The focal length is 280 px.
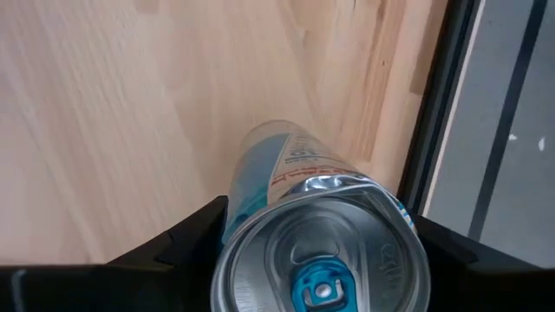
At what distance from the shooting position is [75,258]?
242 mm

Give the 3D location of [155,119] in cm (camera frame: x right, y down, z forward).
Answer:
(-8.7, -2.8, 20.2)

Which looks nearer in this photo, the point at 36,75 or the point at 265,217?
the point at 265,217

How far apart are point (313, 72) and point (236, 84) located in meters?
0.084

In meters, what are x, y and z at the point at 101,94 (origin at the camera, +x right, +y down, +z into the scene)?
(-0.121, -0.043, 0.194)

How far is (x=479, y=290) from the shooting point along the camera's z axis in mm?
54

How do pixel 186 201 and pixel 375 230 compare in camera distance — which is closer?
pixel 375 230

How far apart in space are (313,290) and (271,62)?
0.587ft

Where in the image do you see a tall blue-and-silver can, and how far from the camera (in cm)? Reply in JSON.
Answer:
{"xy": [295, 216], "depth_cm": 7.0}

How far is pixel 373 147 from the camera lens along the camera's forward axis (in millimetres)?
281

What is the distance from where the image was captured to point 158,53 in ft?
0.649

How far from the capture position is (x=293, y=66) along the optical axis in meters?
0.215

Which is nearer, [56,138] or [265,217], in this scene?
[265,217]

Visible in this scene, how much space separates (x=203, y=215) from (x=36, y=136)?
0.177m

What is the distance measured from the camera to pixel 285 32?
0.211m

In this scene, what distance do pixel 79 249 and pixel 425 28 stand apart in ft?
1.257

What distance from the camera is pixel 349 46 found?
0.266m

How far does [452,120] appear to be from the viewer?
288 mm
